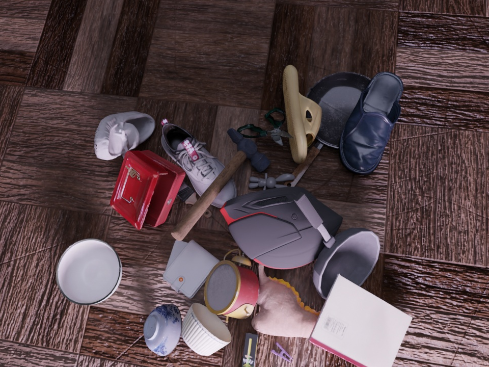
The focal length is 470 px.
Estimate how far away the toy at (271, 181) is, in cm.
113.8
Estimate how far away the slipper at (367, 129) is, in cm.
109.5
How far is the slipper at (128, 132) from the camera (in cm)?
112.7
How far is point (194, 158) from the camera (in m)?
1.083
